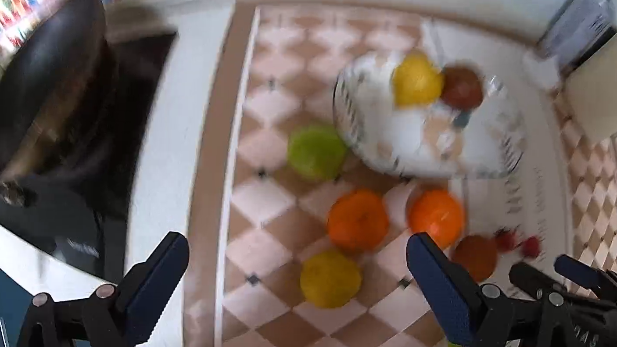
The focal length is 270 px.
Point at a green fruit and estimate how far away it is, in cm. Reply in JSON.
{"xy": [316, 152], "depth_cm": 26.0}
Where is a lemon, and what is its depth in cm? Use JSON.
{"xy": [331, 277], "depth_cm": 22.1}
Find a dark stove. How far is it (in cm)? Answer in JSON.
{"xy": [75, 218], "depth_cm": 29.0}
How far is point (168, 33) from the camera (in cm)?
38.6
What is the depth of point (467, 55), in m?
0.35
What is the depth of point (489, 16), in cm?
36.0
